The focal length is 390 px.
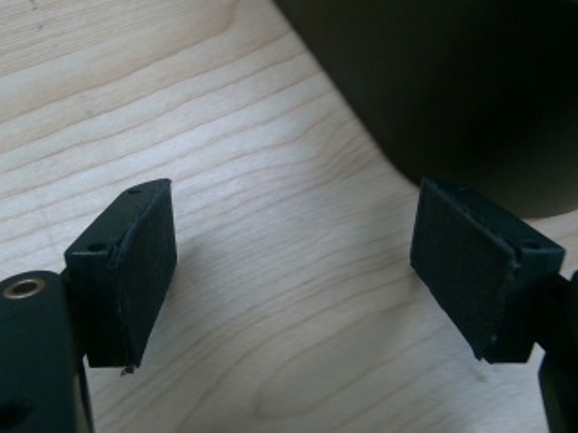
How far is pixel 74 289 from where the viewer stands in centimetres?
6.5

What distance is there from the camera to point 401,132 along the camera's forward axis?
11.1 centimetres

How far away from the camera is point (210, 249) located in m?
0.108

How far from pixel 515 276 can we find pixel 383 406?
0.156 ft

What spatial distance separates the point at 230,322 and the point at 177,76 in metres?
0.084

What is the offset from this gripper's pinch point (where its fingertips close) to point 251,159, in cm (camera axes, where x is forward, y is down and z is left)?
(1.3, -1.3, 1.1)

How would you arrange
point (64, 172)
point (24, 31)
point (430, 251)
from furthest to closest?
point (24, 31) > point (64, 172) > point (430, 251)

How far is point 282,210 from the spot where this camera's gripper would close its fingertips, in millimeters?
7

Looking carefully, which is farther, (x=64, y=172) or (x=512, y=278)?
(x=64, y=172)

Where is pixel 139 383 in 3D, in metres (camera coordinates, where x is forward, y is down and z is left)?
(0.094, 0.041, 0.037)

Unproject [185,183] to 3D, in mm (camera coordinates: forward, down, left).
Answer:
(116, -10, 31)

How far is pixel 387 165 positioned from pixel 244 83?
0.055m

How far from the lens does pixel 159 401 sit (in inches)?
3.64

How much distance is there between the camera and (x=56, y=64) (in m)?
0.131

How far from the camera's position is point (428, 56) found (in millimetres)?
89

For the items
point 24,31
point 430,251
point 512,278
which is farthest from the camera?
point 24,31

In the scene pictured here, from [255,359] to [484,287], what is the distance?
0.055m

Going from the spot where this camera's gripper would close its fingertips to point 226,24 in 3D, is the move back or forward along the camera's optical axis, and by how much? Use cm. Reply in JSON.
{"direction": "forward", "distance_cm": 3.5}

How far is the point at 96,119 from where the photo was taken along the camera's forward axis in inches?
4.84

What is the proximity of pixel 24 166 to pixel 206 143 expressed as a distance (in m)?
0.056

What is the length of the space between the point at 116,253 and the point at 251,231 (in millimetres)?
51

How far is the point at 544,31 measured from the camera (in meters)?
0.067

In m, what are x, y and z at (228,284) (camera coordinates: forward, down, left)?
(0.105, 0.018, 0.016)

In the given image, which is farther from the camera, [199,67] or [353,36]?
[199,67]

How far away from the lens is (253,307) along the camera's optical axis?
103 millimetres

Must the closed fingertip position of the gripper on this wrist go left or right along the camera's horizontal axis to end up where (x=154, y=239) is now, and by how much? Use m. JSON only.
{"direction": "left", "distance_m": 0.027}

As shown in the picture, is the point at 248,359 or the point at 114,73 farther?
the point at 114,73
